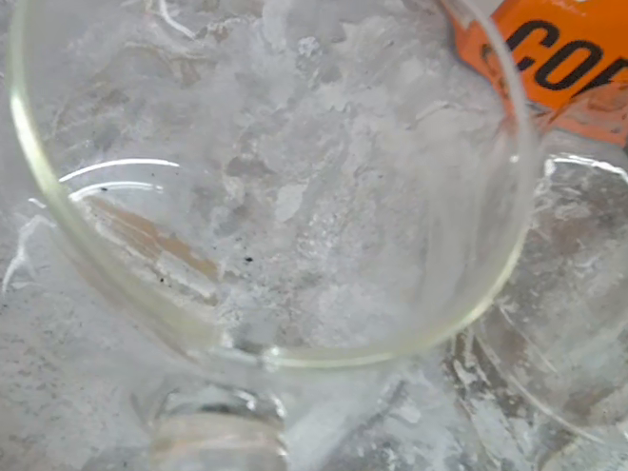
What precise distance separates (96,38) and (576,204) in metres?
0.184

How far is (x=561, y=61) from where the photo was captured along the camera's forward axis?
259 millimetres

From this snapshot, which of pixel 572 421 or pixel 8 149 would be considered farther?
pixel 572 421

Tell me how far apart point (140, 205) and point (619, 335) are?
17.3cm

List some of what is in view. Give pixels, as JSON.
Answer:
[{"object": "clear glass dripper", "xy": [263, 122]}]

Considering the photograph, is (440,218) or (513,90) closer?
(440,218)

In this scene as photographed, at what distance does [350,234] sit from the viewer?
0.222 meters

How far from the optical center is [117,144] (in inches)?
7.77

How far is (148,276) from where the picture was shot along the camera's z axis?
0.611 ft

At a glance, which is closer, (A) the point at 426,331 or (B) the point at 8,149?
(B) the point at 8,149

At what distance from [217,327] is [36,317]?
0.052m

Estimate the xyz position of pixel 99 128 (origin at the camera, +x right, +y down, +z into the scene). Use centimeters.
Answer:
(-6.9, -3.2, 19.6)

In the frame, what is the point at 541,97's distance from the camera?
0.274m

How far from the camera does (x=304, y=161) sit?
0.739 feet

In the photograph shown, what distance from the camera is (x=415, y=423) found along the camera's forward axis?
206 mm

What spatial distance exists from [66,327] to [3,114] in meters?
0.067

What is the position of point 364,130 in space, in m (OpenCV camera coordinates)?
(0.015, -0.034, 0.240)

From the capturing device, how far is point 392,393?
20.7 centimetres
